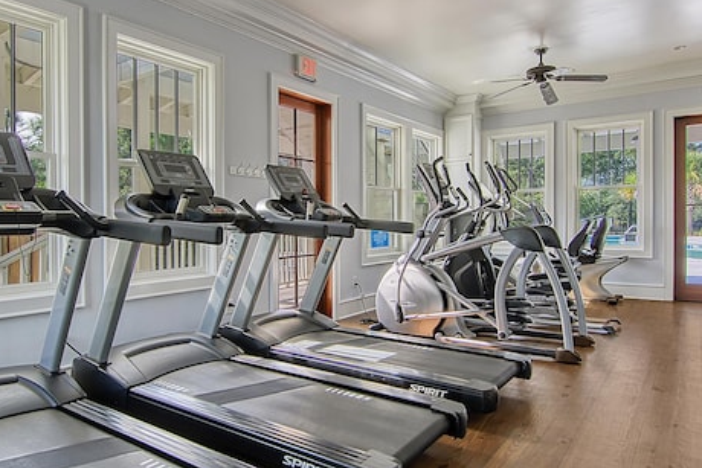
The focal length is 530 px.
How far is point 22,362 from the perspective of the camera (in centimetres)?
290

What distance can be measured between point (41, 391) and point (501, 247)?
6.64 metres

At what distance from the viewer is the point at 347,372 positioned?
3.07 m

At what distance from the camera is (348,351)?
11.2 feet

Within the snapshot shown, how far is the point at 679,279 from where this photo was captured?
22.3 feet

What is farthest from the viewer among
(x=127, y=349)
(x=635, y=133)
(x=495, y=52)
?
(x=635, y=133)

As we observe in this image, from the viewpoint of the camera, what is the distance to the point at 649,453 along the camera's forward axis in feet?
7.82

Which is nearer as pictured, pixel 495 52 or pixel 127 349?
pixel 127 349

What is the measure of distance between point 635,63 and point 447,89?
2.23 meters

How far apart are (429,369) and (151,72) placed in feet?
9.43

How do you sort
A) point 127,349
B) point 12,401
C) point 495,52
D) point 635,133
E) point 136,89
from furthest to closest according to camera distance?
point 635,133, point 495,52, point 136,89, point 127,349, point 12,401

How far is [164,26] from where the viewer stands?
375 centimetres

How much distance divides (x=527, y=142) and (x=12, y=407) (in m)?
7.17

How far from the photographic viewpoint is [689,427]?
2.68 m

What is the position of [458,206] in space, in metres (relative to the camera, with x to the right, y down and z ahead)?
(0.95, -0.24, 4.77)

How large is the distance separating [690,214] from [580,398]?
15.7ft

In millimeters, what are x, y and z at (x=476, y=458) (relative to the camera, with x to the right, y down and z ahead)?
(540, 968, 2324)

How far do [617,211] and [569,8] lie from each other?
3373 millimetres

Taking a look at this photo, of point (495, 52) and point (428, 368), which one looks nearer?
point (428, 368)

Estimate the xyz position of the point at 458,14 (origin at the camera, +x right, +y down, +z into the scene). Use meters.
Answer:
(0.95, -1.95, 4.78)

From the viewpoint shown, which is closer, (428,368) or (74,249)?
(74,249)

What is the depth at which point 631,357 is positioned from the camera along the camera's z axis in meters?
4.03

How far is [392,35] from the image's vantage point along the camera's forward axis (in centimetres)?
531
